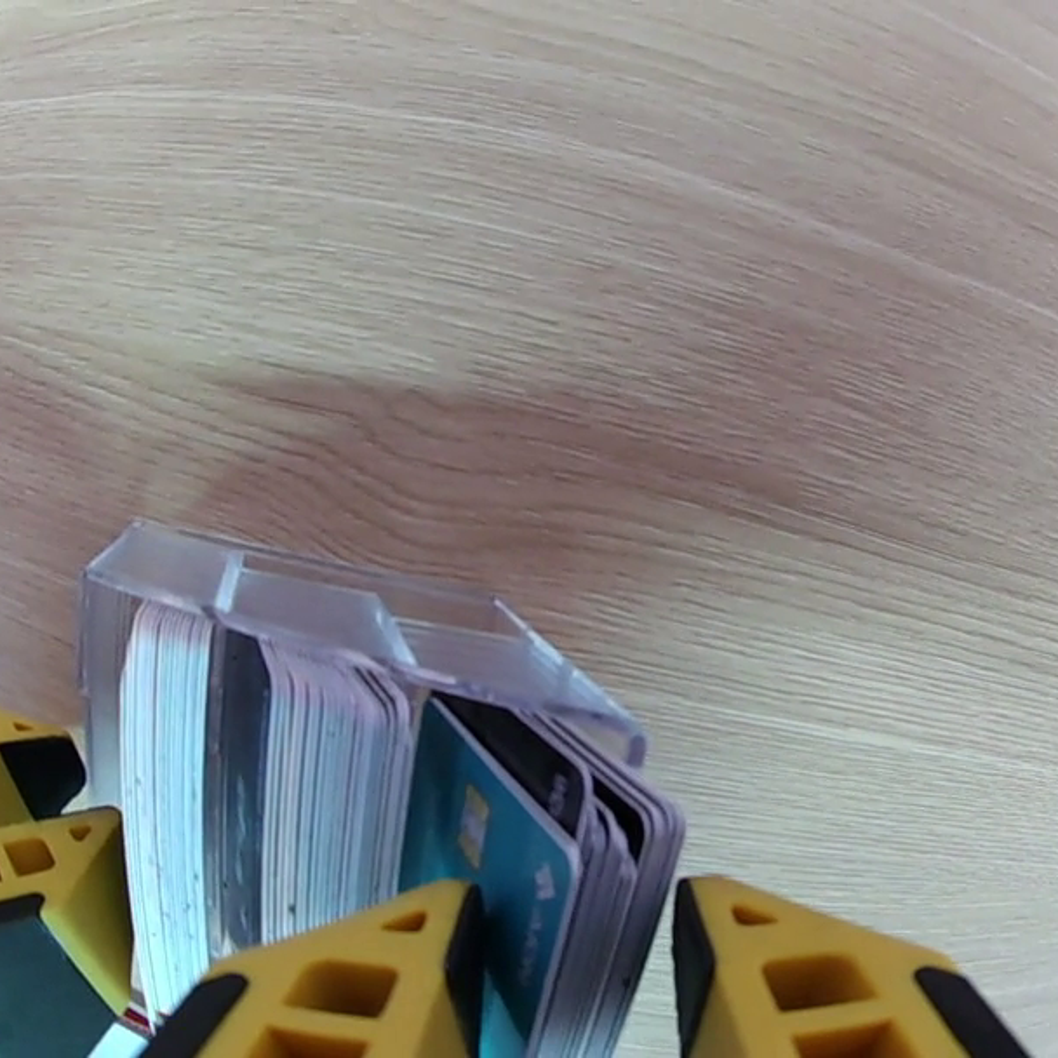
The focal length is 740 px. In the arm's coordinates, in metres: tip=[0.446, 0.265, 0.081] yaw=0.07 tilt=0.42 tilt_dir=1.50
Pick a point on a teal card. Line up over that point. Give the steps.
Teal card: pixel (488, 853)
Spot straight below the gripper: (587, 910)
Offset right in the picture ~ -0.013 m
Offset up in the picture ~ 0.009 m
Picture right, in the arm's axes = (cos(yaw), sin(yaw)) = (cos(0.07), sin(0.07)) = (0.998, 0.070)
Picture up, in the arm's axes = (-sin(yaw), cos(yaw)) = (-0.070, 0.998)
Move = offset right * picture right + offset up * picture up = -0.013 * (0.998, 0.070) + 0.009 * (-0.070, 0.998) = (-0.014, 0.008) m
New position = tip + move = (0.446, 0.265) + (-0.014, 0.008) = (0.432, 0.273) m
Distance to move = sqrt((-0.014)**2 + 0.008**2) = 0.016 m
Lined up already (within 0.02 m)? 0.016 < 0.02, so yes
